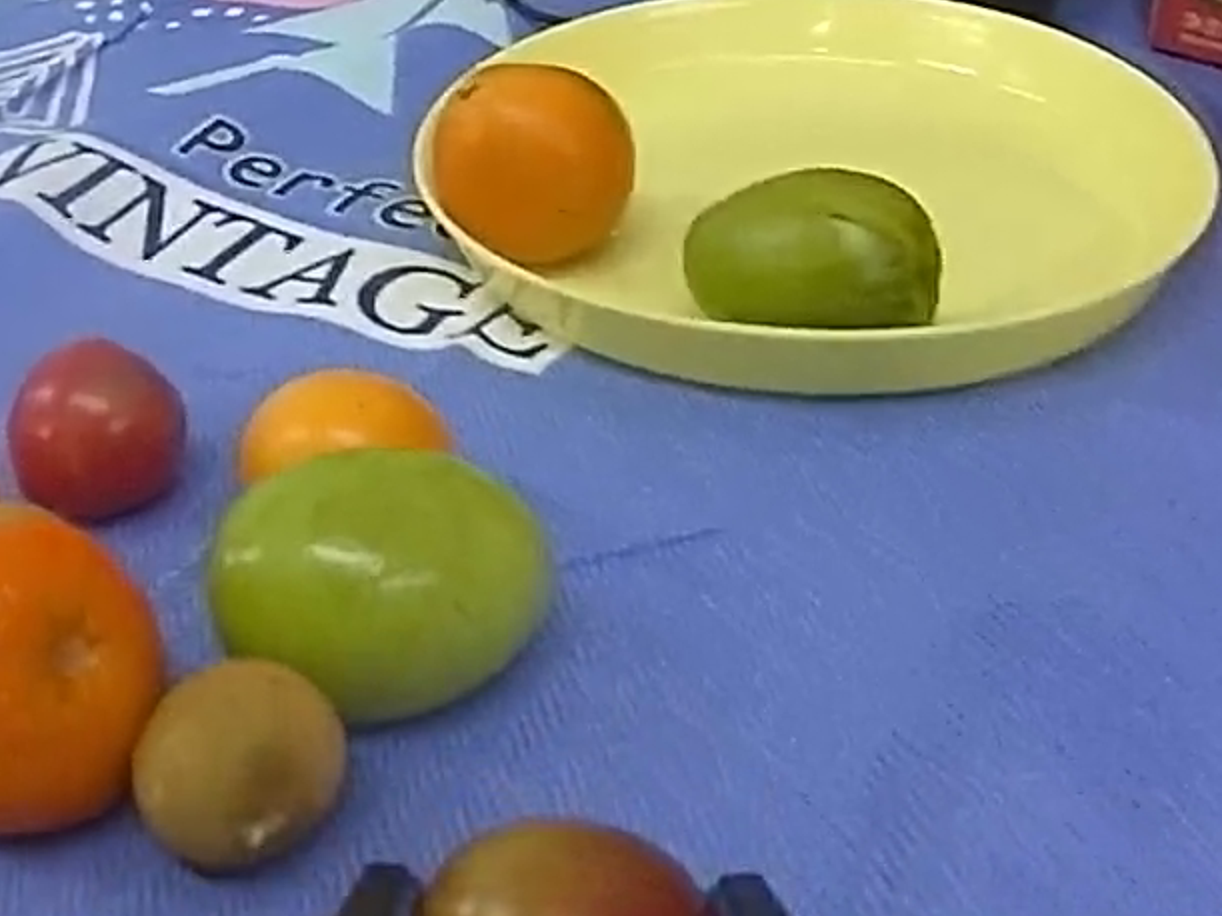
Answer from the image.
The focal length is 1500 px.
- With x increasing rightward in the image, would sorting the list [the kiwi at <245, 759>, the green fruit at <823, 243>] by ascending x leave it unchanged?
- Yes
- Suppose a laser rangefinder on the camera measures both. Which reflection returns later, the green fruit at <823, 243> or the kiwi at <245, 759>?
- The green fruit
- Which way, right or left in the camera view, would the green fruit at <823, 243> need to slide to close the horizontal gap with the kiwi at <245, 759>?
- Left
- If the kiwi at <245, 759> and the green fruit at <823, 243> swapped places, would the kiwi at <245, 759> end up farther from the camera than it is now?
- Yes
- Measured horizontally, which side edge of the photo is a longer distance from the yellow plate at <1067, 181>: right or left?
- Left
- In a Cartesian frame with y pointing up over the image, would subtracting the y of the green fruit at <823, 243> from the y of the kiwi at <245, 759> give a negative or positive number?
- Negative
